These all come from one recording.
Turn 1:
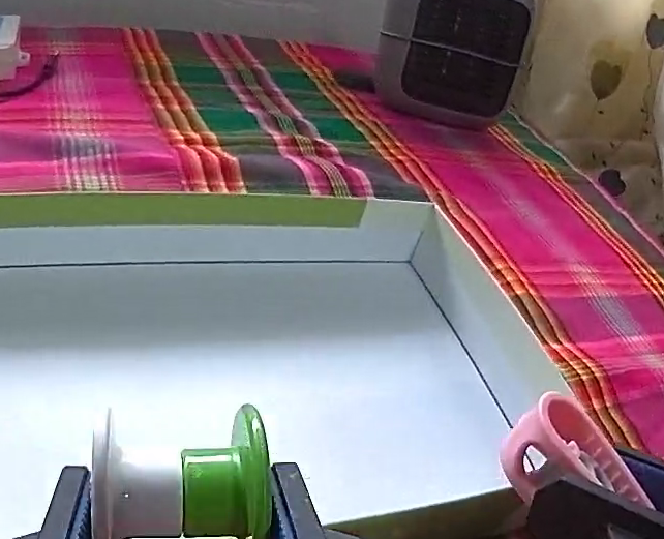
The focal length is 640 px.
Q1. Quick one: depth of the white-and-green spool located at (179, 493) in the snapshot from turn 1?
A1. It's roughly 10.2 cm from the lens.

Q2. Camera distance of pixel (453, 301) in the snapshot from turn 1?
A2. Maybe 28.7 cm.

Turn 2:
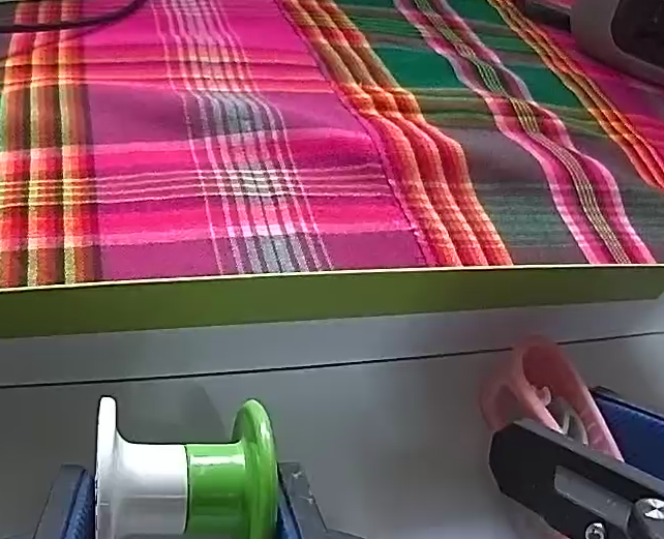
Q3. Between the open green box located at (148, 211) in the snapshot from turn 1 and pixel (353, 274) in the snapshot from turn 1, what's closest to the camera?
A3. The open green box located at (148, 211) in the snapshot from turn 1 is closest.

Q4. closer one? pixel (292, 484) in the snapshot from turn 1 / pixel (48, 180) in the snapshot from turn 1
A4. The closer one is pixel (292, 484) in the snapshot from turn 1.

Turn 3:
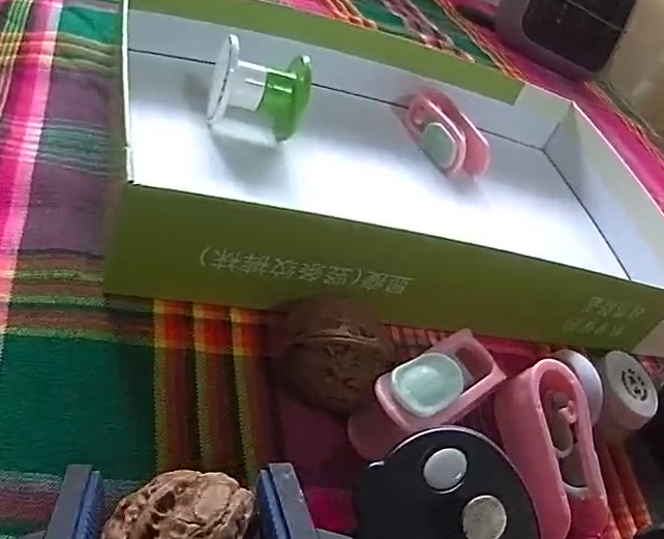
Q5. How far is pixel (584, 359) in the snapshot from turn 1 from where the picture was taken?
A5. About 29.8 cm.

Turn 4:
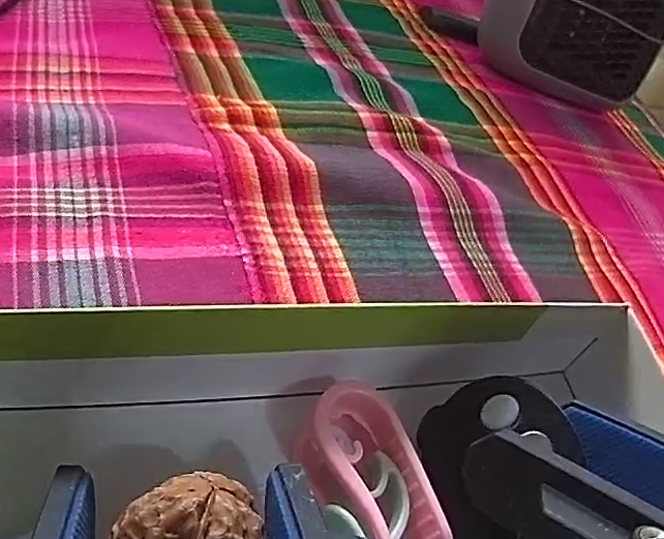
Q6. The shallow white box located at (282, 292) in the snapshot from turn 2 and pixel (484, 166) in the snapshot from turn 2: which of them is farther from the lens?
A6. Pixel (484, 166) in the snapshot from turn 2 sits farther back.

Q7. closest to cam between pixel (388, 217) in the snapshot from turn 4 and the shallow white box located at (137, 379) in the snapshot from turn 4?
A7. The shallow white box located at (137, 379) in the snapshot from turn 4 is closer.

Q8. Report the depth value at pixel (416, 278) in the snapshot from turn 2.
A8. About 14.1 cm from the camera.

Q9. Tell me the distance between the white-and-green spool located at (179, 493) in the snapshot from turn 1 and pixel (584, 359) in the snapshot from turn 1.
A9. Best guess: 24.8 cm.

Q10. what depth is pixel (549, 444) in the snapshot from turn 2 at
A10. The camera is 13.5 cm from pixel (549, 444) in the snapshot from turn 2.

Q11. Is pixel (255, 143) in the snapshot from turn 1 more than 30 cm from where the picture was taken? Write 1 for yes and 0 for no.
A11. 1

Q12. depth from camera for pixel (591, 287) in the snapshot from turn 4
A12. I'd estimate 24.4 cm.

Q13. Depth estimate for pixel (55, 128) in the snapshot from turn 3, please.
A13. Approximately 20.0 cm.

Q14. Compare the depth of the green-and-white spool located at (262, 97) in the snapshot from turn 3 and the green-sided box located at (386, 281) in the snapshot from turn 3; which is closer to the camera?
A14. The green-sided box, by the look of it.

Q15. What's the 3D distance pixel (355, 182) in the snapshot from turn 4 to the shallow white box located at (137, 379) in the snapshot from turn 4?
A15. Roughly 11.6 cm in a straight line.

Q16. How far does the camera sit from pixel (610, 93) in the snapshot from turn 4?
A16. It's 35.6 cm away.

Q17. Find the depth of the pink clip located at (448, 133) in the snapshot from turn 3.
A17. 27.2 cm or so.

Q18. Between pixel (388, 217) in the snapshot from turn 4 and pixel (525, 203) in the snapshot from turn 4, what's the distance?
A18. 7.4 cm or so.

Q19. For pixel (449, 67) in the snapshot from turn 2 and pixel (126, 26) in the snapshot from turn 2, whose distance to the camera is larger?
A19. The farther one is pixel (449, 67) in the snapshot from turn 2.

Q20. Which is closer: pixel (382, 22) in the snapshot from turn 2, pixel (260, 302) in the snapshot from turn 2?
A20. Pixel (260, 302) in the snapshot from turn 2 is the nearer one.

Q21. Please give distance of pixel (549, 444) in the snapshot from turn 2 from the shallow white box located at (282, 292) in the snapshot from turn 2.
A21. Approximately 6.9 cm.

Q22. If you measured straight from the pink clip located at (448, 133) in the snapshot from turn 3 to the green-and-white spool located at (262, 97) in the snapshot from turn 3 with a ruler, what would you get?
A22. I get 8.9 cm.

